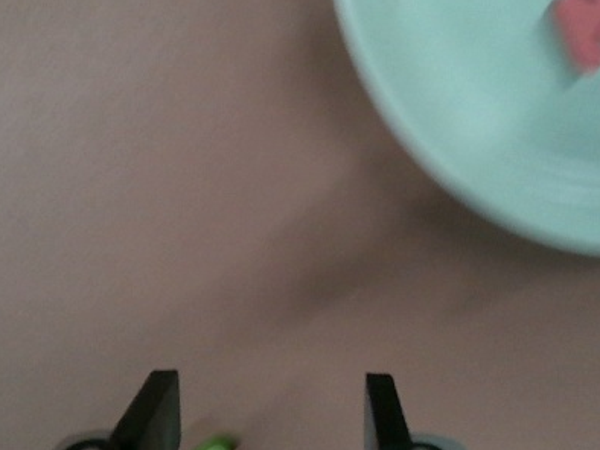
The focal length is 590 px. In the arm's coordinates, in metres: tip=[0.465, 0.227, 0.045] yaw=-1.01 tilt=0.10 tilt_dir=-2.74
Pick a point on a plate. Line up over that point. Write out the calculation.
Plate: pixel (462, 96)
Spot straight below the gripper: (283, 323)
Error right in the picture ≈ 0.060 m
Error up in the picture ≈ 0.082 m
Picture right, in the arm's axes = (cos(yaw), sin(yaw)) = (cos(-1.01), sin(-1.01)) = (0.532, -0.847)
Picture up, in the arm's axes = (-sin(yaw), cos(yaw)) = (0.847, 0.532)
Move = error right × picture right + error up × picture up = 0.060 × (0.532, -0.847) + 0.082 × (0.847, 0.532) = (0.101, -0.007) m
Target = tip + move = (0.465, 0.227) + (0.101, -0.007) = (0.566, 0.220) m
Distance to move = √(0.101² + (-0.007)²) = 0.101 m
Already lined up (within 0.02 m)? 0.101 ≥ 0.02, so no
